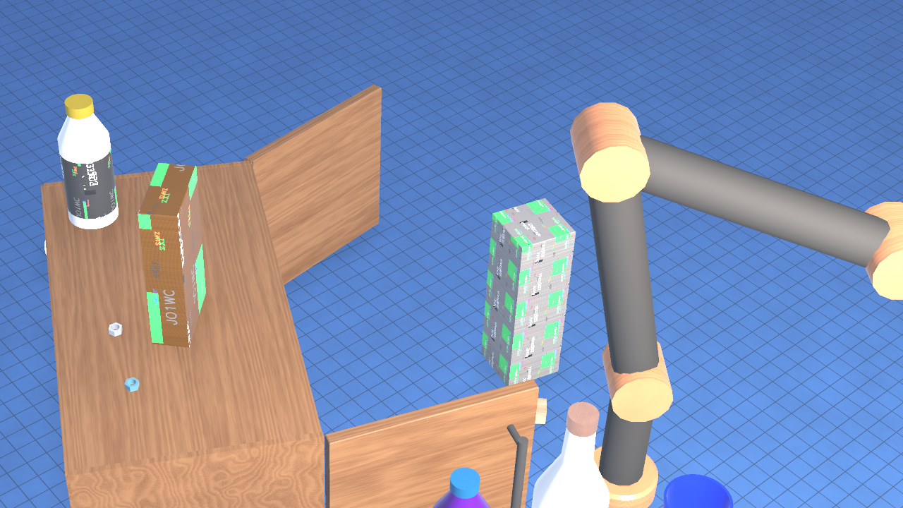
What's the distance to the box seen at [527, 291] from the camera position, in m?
about 1.78 m
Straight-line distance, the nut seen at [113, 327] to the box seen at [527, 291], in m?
about 0.49 m
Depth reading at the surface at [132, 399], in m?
about 1.52 m
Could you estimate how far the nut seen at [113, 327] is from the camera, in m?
about 1.59 m
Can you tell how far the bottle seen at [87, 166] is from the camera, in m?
about 1.66 m
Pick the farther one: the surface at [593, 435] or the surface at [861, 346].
the surface at [861, 346]
